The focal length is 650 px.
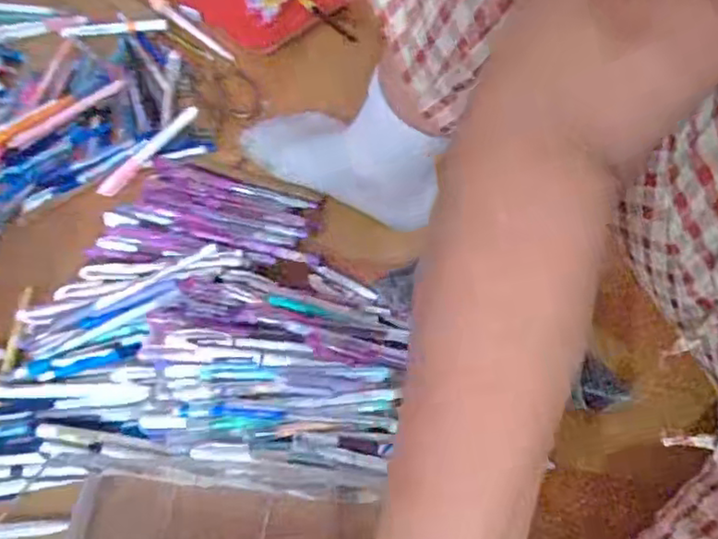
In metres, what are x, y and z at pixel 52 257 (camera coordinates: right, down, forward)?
(-0.298, -0.012, 0.631)

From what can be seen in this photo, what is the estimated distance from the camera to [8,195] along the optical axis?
64.6 cm

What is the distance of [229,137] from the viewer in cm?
69.7

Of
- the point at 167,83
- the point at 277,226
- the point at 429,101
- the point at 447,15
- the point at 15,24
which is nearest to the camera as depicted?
the point at 447,15

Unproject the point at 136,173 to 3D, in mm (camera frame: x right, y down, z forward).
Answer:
(-230, -99, 672)

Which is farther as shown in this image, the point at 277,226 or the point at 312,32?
the point at 312,32

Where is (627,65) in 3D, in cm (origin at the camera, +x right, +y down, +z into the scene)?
(8.8, -6.7, 21.4)

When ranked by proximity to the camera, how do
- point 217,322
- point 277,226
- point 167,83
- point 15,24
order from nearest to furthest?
point 217,322 → point 277,226 → point 167,83 → point 15,24

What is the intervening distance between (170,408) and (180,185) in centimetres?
24.1

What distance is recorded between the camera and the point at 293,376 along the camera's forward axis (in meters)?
0.492

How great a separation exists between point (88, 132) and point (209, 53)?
0.594 ft

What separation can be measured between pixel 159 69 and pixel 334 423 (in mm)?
490

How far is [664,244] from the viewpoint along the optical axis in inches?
15.82

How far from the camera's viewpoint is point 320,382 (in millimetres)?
493

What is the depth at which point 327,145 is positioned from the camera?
58.6cm

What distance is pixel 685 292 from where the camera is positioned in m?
0.415

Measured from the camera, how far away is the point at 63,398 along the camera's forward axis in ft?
1.692

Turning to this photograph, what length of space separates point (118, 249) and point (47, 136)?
19.6cm

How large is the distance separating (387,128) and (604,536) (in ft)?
1.160

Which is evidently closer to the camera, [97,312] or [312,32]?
[97,312]

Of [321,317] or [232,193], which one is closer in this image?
[321,317]

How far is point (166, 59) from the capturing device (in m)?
0.773

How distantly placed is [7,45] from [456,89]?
65.7 cm
